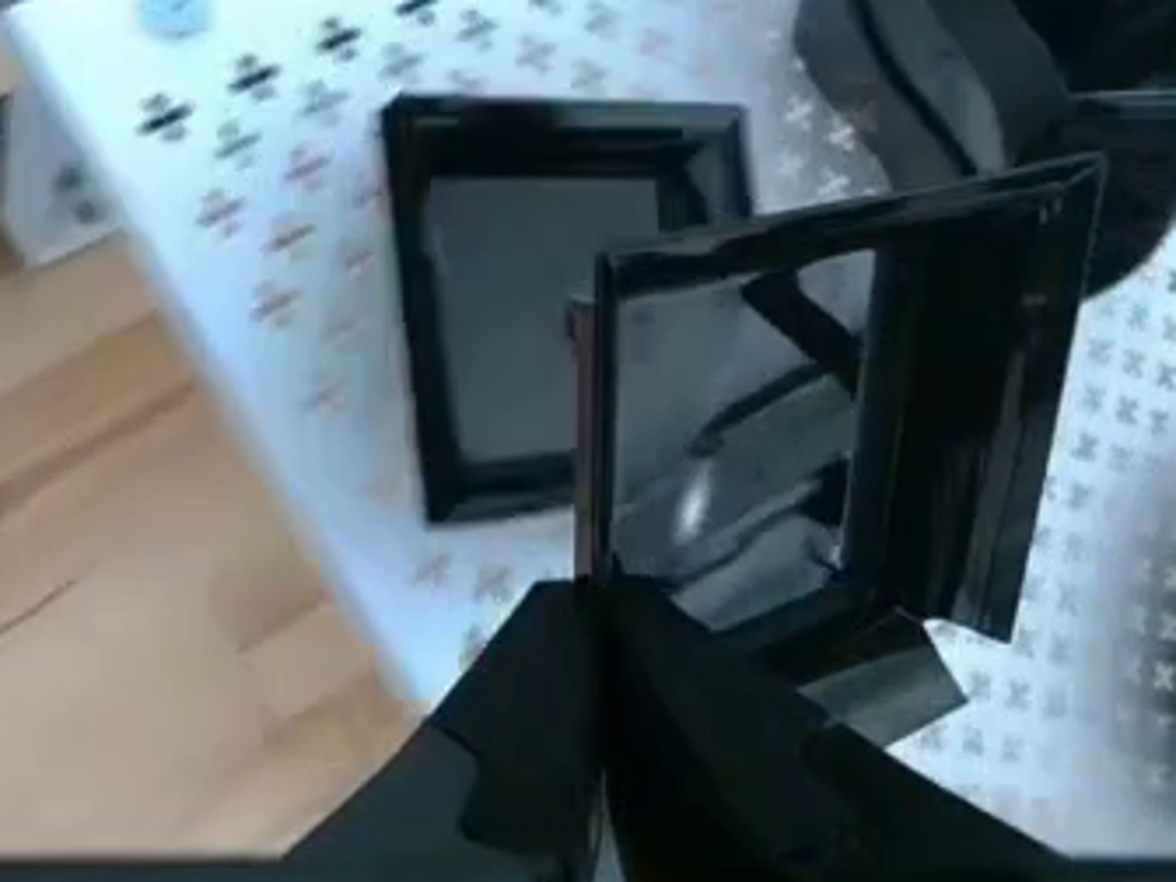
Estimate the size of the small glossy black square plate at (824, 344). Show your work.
Actual size ≈ 5.1 cm
Opposite edges: (840, 204), (840, 670)
Size in the image = 670 - 204 = 466 px
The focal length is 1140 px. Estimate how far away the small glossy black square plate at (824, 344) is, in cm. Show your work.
Depth = focal length × actual size / size in the image = 1140 × 5.1 / 466 = 12.5 cm
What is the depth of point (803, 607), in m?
0.13
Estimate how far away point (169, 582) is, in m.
0.30
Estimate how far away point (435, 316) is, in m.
0.17
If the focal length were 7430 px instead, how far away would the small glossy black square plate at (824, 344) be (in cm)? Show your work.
Depth = focal length × actual size / size in the image = 7430 × 5.1 / 466 = 81.3 cm
